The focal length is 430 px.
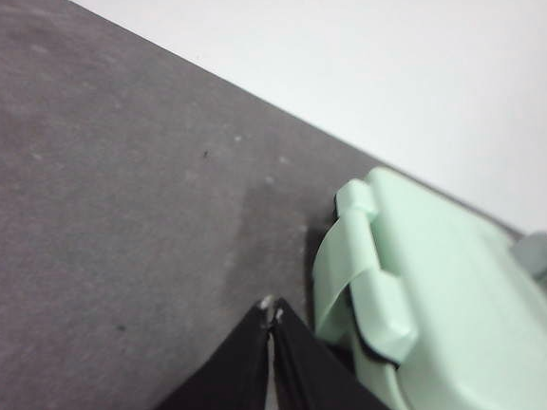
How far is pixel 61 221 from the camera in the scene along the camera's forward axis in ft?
0.946

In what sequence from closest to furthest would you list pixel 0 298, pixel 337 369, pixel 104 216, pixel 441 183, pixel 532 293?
pixel 337 369, pixel 0 298, pixel 104 216, pixel 532 293, pixel 441 183

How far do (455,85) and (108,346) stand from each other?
0.645 metres

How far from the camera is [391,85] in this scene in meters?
0.690

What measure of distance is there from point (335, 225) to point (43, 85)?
1.013ft

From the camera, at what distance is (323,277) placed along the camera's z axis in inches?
13.00

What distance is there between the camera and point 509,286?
325 mm

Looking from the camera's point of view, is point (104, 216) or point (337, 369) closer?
point (337, 369)

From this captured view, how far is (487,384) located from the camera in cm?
21.5

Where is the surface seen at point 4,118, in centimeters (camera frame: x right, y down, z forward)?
(-21.6, -7.0, 34.8)

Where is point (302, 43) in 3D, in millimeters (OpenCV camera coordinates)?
(44, -247, 663)

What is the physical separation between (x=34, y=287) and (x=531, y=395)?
0.895ft

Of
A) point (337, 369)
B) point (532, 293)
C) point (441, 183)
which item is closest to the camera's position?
point (337, 369)

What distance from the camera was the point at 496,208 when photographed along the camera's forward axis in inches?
31.10

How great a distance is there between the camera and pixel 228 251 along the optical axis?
13.65 inches

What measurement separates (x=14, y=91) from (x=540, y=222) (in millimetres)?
843

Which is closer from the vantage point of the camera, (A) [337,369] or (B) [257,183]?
(A) [337,369]

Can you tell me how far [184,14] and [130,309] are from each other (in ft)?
1.721

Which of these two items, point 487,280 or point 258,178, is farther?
point 258,178

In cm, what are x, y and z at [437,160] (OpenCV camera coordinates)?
(28.3, -7.6, 75.0)

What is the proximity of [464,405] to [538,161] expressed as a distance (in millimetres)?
669

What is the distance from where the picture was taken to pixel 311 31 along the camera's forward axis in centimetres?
65.5

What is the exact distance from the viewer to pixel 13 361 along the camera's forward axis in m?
0.204
